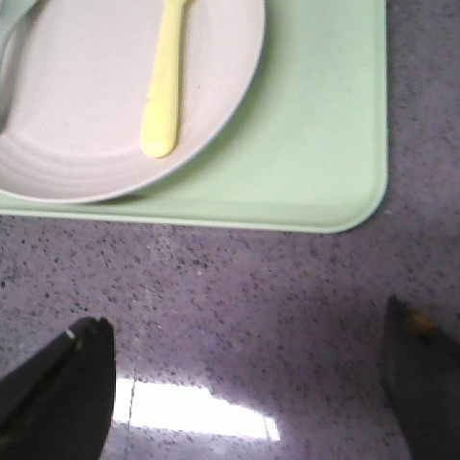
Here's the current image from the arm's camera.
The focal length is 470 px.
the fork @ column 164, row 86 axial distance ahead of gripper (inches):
8.2
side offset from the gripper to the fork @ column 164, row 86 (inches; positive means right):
-1.9
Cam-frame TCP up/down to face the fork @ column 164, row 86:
up
